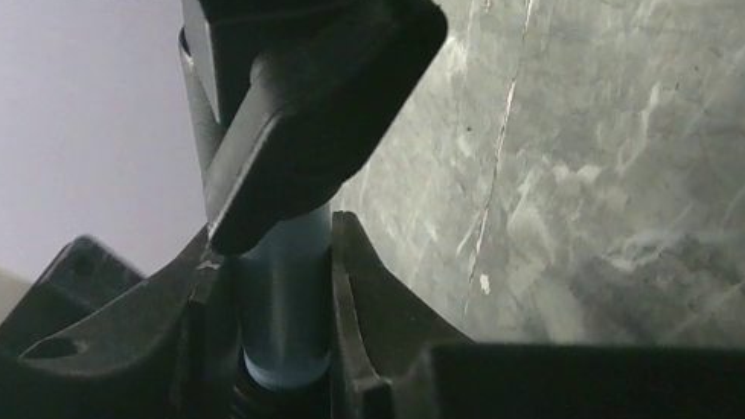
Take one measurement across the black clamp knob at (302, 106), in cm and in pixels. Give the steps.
True span ≈ 1.9 cm
Edges: (255, 59), (361, 165)
Span in pixels = √((361 - 255)² + (165 - 59)²) = 150 px
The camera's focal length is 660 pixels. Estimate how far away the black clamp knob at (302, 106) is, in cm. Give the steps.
Depth = focal length · true span / span in pixels = 660 · 1.9 / 150 = 8.4 cm
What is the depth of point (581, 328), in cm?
14.4
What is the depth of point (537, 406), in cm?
3.1
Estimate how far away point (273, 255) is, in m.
0.11
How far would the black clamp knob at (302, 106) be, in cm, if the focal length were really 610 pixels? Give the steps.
Depth = focal length · true span / span in pixels = 610 · 1.9 / 150 = 7.7 cm
